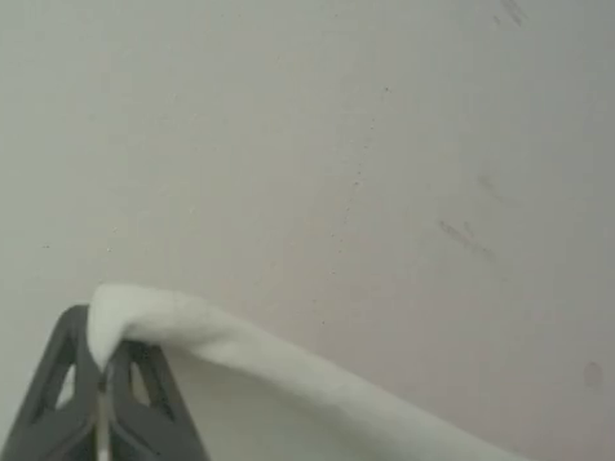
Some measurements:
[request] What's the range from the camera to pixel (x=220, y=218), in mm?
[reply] 272 millimetres.
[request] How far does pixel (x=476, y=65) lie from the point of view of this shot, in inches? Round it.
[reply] 12 inches.
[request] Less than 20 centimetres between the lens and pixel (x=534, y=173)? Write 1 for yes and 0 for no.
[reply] 0
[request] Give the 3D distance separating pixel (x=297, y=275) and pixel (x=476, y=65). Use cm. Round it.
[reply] 12 centimetres.
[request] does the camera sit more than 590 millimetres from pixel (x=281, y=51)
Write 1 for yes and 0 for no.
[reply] 0
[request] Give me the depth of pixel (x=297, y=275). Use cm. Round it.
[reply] 29 centimetres.
